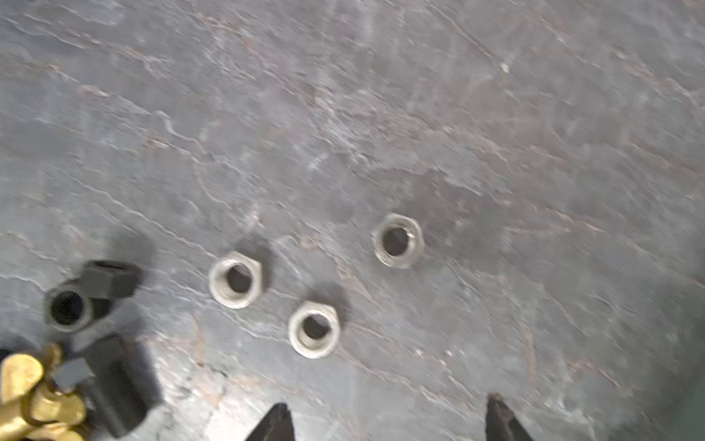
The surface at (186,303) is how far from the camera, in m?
Around 0.18 metres
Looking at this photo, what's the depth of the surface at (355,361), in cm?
Around 17 centimetres
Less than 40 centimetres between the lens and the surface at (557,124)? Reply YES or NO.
YES
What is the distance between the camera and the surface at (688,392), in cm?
Around 17 centimetres
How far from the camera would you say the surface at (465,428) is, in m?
Around 0.17 metres
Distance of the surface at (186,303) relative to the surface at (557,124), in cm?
Around 21 centimetres
